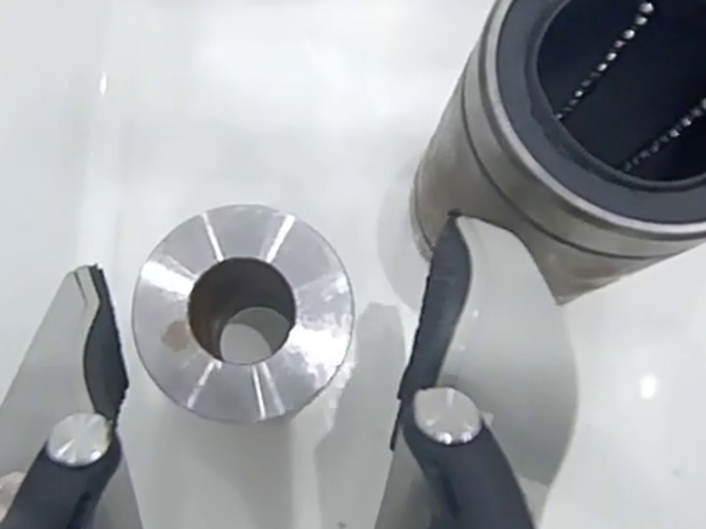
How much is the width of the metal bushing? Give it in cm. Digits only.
4

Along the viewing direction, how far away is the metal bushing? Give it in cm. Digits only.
11

